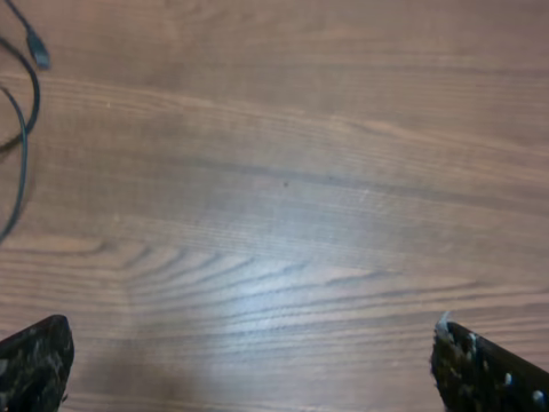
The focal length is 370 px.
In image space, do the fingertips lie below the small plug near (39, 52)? Yes.
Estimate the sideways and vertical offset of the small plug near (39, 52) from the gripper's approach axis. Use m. It's 0.220 m left and 0.049 m up in the gripper's frame.
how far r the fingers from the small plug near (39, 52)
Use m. I estimate 0.400 m.
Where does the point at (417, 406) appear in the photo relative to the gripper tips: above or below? The point at (417, 406) appears below the gripper tips in the photo.
